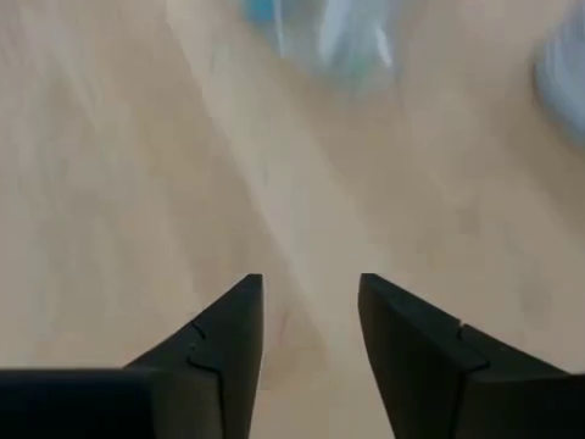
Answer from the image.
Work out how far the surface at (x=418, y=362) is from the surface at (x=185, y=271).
Around 15.1cm.

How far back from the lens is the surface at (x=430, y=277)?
Close to 20.1cm.

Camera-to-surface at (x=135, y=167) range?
22.4cm.

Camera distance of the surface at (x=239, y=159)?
The camera is 22.6cm from the surface at (x=239, y=159).

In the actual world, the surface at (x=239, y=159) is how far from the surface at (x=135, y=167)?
It's about 6.0cm.

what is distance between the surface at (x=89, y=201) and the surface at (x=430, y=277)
Somewhere around 18.8cm.

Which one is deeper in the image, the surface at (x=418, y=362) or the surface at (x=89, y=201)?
The surface at (x=89, y=201) sits farther back.

